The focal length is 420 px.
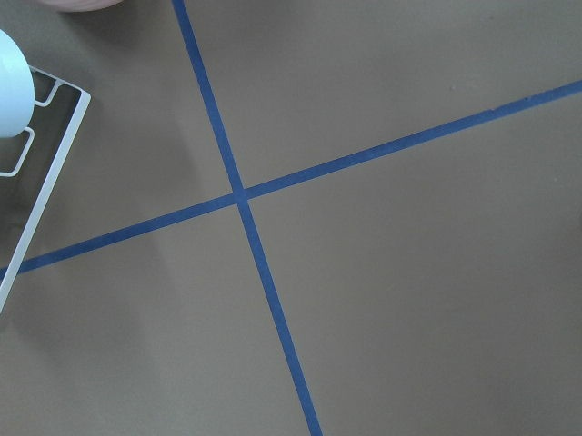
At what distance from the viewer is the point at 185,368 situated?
372 millimetres

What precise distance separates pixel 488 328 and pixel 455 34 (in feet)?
0.85

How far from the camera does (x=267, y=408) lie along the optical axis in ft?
1.22

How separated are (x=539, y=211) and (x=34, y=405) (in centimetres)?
47.7

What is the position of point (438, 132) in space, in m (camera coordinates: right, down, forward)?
(0.128, -0.077, 0.369)

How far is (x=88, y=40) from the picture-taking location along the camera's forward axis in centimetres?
37.1

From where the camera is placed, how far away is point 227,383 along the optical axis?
0.37 metres

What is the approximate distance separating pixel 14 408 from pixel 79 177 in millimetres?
214

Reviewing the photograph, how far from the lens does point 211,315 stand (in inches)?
14.63

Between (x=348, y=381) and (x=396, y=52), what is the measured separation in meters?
0.29

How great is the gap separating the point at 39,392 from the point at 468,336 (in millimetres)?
382

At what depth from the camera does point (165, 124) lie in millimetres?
371

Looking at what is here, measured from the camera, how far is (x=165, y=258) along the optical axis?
1.219 feet

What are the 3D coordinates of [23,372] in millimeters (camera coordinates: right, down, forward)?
(-238, 135, 373)

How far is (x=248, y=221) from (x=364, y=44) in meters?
0.18

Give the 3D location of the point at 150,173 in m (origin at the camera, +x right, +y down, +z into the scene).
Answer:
(-0.124, -0.042, 0.371)

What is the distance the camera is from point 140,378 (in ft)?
1.22

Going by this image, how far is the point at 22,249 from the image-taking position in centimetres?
36.7
